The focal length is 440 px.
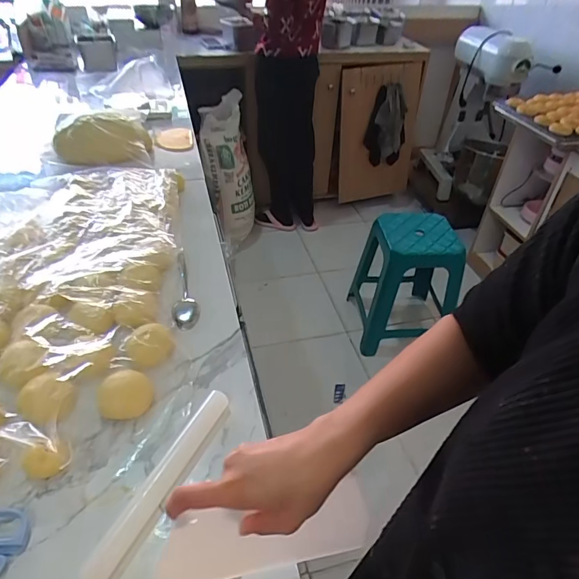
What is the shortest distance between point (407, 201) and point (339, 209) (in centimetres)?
45.3

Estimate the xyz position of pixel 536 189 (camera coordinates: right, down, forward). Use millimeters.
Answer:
(1094, -443, 1939)

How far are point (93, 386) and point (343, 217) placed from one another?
7.433 ft

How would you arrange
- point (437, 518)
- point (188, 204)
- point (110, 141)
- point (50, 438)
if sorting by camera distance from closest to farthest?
1. point (437, 518)
2. point (50, 438)
3. point (188, 204)
4. point (110, 141)

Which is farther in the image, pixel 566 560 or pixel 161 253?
pixel 161 253

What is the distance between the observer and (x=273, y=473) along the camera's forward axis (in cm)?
31.8

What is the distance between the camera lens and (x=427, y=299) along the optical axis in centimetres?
193.2

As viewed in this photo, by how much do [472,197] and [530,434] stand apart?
95.38 inches

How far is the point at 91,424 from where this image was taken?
0.52 m

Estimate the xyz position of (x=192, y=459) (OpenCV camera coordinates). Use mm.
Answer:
(-112, 196, 505)

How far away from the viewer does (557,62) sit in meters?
1.96

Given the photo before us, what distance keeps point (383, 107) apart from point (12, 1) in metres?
1.74

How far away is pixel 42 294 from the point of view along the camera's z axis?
629mm

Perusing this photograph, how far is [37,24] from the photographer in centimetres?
181.8

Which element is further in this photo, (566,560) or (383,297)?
(383,297)

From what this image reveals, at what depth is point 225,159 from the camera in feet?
6.34

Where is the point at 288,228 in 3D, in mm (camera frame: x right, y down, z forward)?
(-5, -341, 2455)

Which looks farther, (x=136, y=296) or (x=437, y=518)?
(x=136, y=296)

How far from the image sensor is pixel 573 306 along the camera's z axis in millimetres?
237

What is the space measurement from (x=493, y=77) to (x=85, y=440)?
2.37 meters

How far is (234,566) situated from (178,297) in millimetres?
420

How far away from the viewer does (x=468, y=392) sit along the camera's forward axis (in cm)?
41.4

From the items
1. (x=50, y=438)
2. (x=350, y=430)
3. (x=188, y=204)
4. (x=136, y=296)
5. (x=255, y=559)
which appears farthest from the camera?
(x=188, y=204)
